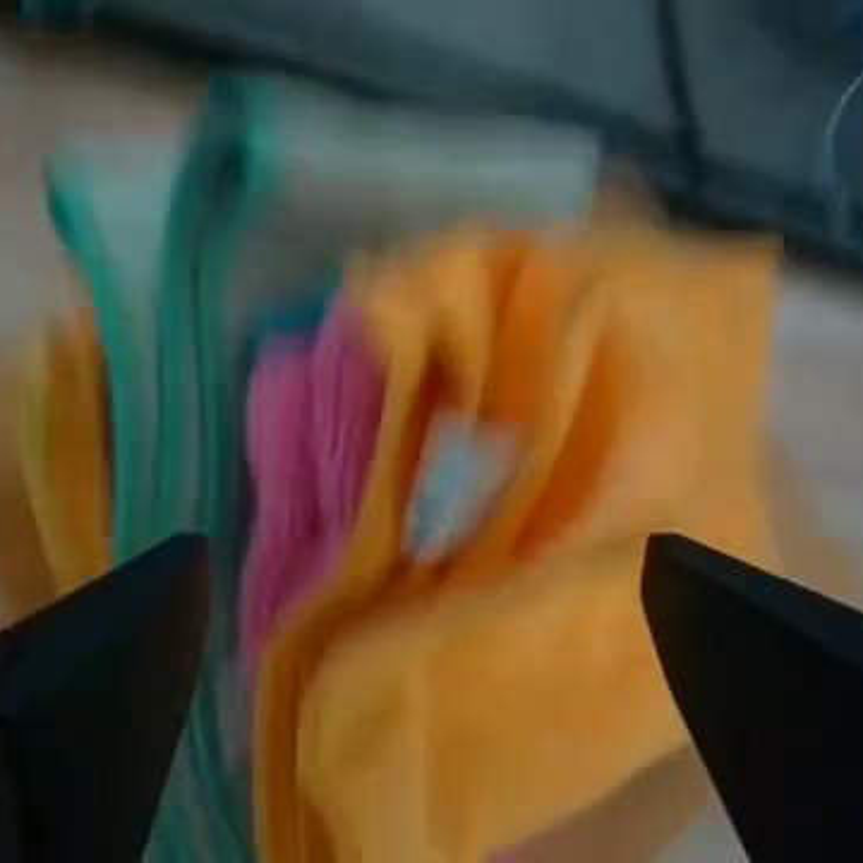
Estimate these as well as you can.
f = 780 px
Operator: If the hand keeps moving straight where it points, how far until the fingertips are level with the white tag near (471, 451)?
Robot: 8.2 cm
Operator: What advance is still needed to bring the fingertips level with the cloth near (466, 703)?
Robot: 5.1 cm
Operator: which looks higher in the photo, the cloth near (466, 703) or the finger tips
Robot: The finger tips
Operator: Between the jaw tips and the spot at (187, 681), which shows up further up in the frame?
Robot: The jaw tips
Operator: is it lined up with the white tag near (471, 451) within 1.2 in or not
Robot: Yes
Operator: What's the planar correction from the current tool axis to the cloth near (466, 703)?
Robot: 1.2 cm right, then 6.3 cm down
